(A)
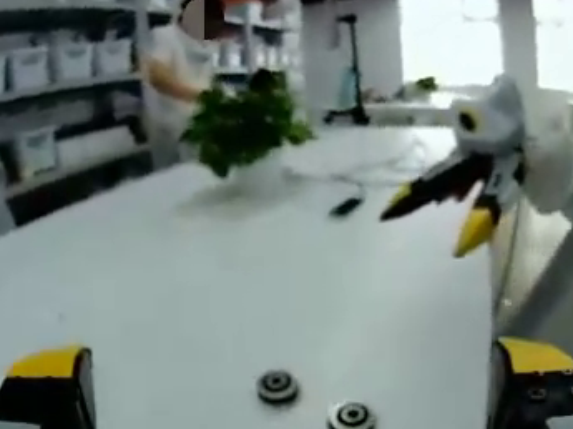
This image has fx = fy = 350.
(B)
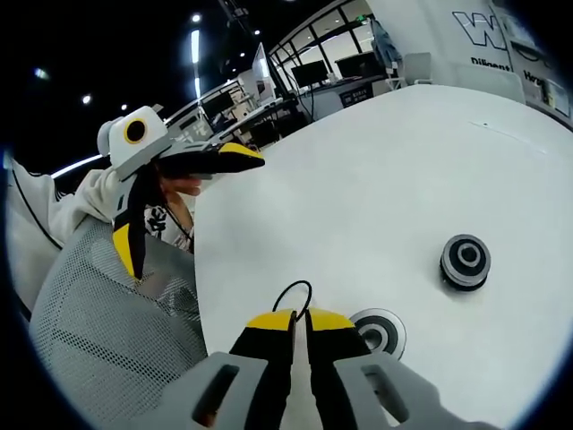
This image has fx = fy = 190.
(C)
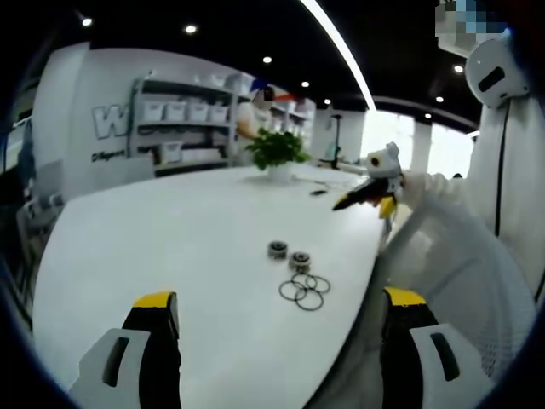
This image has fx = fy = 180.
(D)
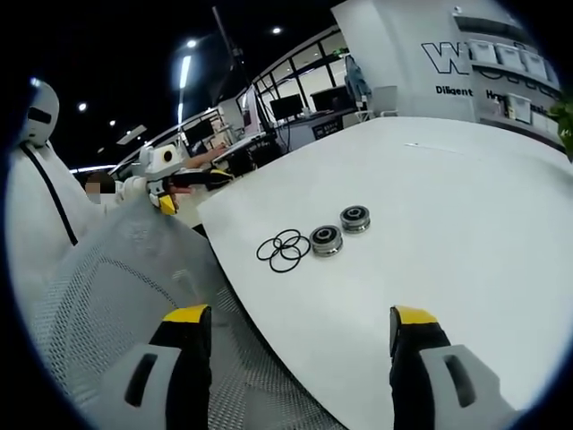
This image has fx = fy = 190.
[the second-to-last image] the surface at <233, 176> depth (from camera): 1089 mm.
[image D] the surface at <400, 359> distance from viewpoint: 74 mm.
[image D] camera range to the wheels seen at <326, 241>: 222 mm.
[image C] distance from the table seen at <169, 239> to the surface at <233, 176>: 776 mm.
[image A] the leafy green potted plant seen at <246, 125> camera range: 869 mm.
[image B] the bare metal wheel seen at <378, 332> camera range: 87 mm.
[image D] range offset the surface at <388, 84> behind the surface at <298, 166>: 1129 mm.
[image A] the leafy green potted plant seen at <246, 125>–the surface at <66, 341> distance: 649 mm.
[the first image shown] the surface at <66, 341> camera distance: 419 mm.
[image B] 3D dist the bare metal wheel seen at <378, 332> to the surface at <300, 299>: 74 mm.
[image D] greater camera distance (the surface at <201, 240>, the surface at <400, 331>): The surface at <201, 240>.
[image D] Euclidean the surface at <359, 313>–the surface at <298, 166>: 491 mm.
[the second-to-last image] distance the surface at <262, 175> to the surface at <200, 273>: 985 mm.
